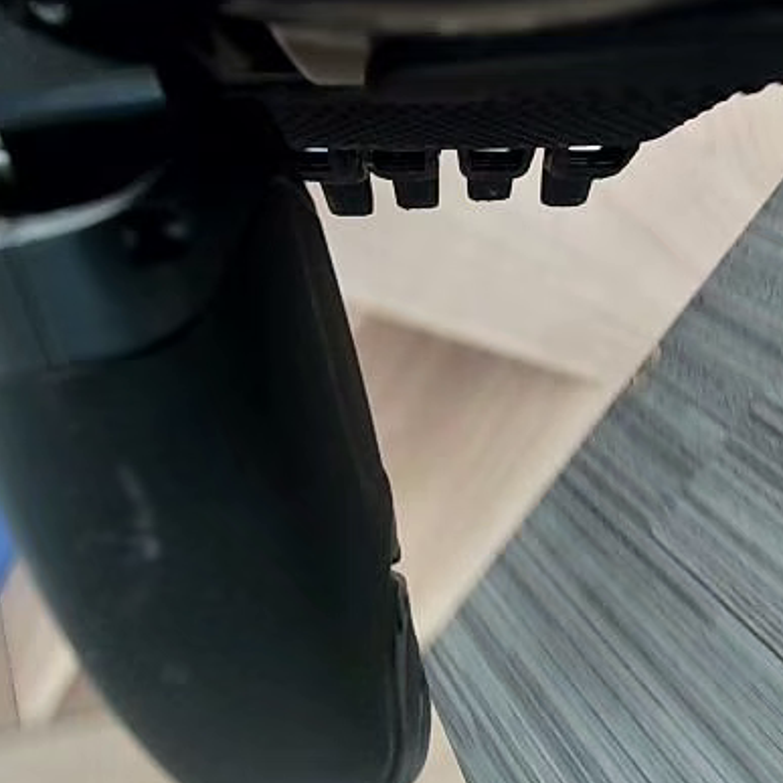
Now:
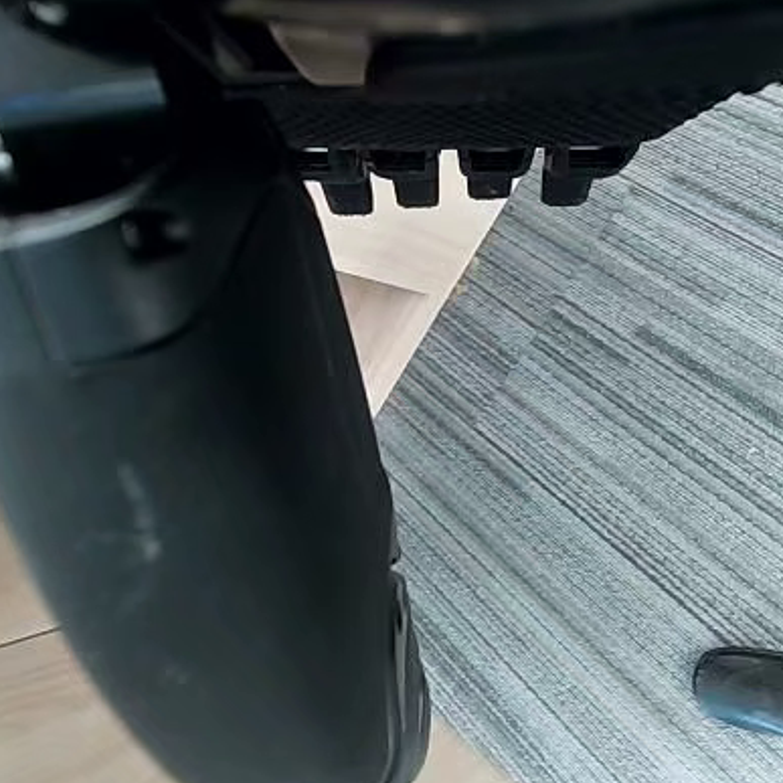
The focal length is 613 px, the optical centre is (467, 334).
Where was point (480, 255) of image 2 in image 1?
[664, 346]
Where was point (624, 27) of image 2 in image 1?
on the gripper
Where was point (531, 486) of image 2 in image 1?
[717, 611]
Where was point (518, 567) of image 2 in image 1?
[698, 705]
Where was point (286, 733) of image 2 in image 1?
on the gripper
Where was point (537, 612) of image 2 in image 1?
[720, 764]
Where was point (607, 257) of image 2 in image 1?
out of view
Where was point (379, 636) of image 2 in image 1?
on the gripper
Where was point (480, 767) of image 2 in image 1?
out of view
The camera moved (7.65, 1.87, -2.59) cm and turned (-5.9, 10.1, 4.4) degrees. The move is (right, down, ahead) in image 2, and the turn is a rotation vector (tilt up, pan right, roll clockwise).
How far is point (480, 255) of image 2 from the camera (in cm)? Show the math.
Same point in image 1: (664, 346)
Lens distortion: small
Without the rotation = (664, 346) rotated by (5.9, -10.1, -4.4) degrees = (549, 273)
Parallax in x = 549 - 480 = 69 px
Pixels from centre = 549 - 467 = 82 px
Depth = (focal length * move right - pixels from centre * move ahead) / parallax = (613 * 7.65 - 82 * (-2.59)) / 69 = (4689.45 - (-212.38)) / 69 = 4901.83 / 69 = 71.0 cm
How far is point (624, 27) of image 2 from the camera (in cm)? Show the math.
Same point in image 1: it moves with the camera, so can't triangulate
Estimated depth: about 5.0 cm
